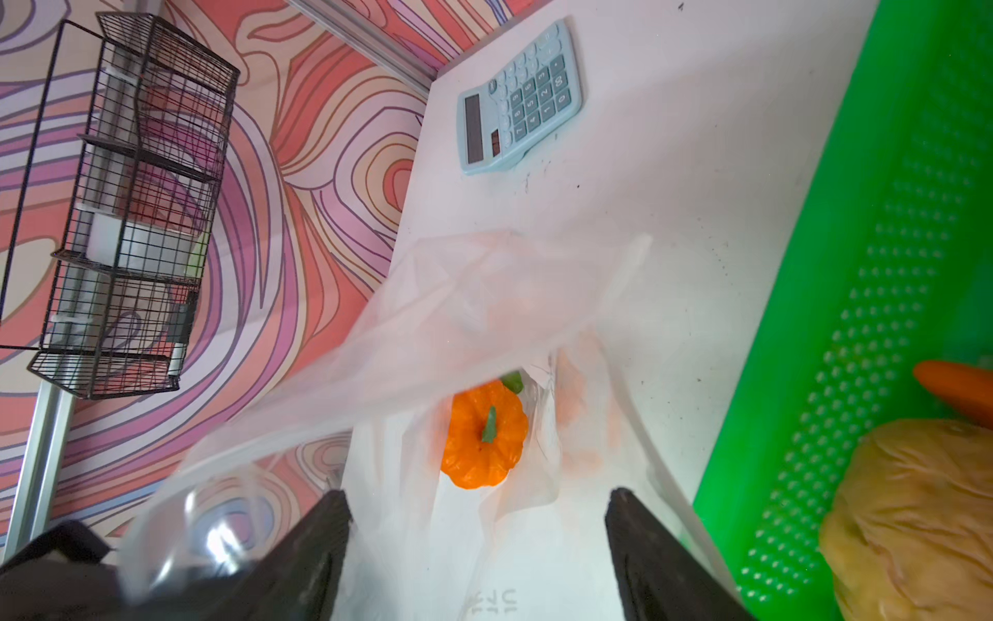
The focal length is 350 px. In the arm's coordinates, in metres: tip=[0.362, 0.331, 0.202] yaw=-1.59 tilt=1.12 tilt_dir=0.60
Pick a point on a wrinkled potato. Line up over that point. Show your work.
Wrinkled potato: pixel (887, 580)
Spot straight below the gripper: (711, 471)
Error right in the picture ≈ 0.065 m
Error up in the picture ≈ -0.028 m
Picture right, in the arm's axes = (cos(yaw), sin(yaw)) = (cos(-1.59), sin(-1.59)) = (-0.019, -1.000)
Picture up, in the arm's axes = (-sin(yaw), cos(yaw)) = (1.000, -0.019)
Move = error right · picture right + error up · picture up = 0.065 · (-0.019, -1.000) + (-0.028) · (1.000, -0.019) = (-0.029, -0.064) m
Goal = tip + move = (0.362, 0.331) + (-0.029, -0.064) = (0.333, 0.267) m
Distance to move = √((-0.029)² + (-0.064)²) = 0.070 m
Lined up before moving (within 0.02 m)? 0.070 ≥ 0.02, so no
